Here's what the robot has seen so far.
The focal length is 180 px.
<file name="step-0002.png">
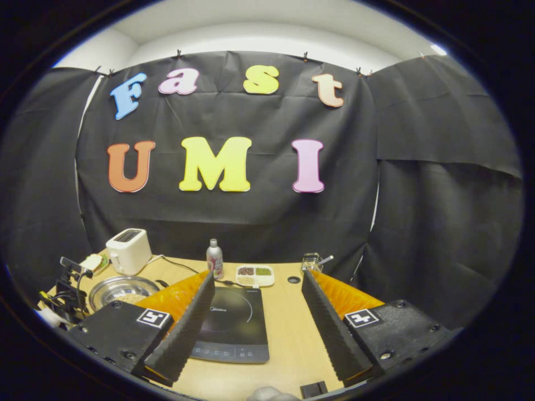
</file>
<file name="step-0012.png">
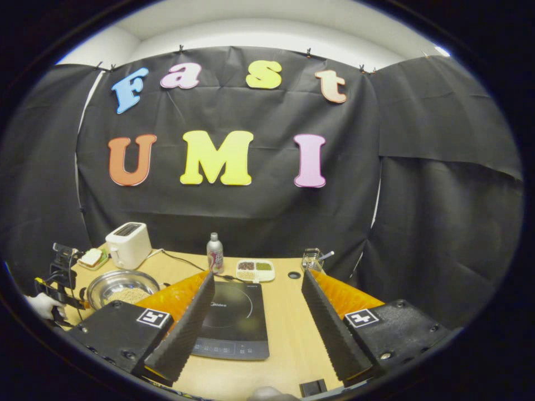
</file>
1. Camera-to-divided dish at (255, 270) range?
~27.8 inches
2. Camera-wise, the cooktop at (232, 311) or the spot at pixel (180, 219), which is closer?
the cooktop at (232, 311)
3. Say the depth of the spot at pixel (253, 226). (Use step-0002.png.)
~35.4 inches
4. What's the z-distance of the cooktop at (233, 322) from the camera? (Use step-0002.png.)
~14.9 inches
